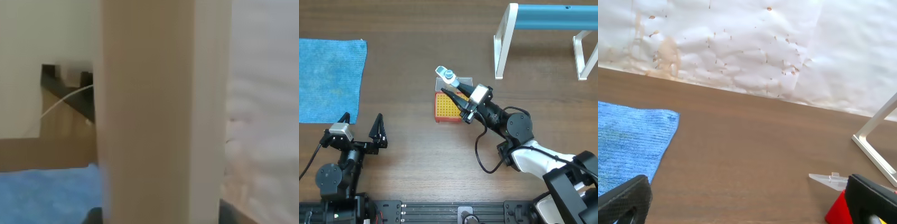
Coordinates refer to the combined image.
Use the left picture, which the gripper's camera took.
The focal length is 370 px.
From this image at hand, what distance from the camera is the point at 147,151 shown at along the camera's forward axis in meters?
0.064

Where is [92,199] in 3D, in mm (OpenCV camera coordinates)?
(-97, 150, 636)

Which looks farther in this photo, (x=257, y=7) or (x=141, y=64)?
(x=257, y=7)

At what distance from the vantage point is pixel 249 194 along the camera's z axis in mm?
669

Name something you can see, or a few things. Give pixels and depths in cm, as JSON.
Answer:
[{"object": "cream-bodied pipette", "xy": [150, 87], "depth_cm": 6.1}]

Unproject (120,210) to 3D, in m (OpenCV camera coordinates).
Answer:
(-0.005, 0.018, 0.069)

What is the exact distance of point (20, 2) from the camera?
1683mm

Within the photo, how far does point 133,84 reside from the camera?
61 mm

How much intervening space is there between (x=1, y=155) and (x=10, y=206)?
0.219m

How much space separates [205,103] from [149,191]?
1.9cm

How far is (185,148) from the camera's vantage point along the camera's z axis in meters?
0.064

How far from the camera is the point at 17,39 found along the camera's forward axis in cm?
171.8

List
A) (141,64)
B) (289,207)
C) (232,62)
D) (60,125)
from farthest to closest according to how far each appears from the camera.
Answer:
(60,125) → (232,62) → (289,207) → (141,64)

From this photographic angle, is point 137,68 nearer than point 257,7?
Yes

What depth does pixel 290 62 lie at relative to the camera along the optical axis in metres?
0.608

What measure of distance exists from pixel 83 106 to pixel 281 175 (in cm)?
86.9

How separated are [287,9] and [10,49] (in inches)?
55.71

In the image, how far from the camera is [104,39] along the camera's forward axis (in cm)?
6.0
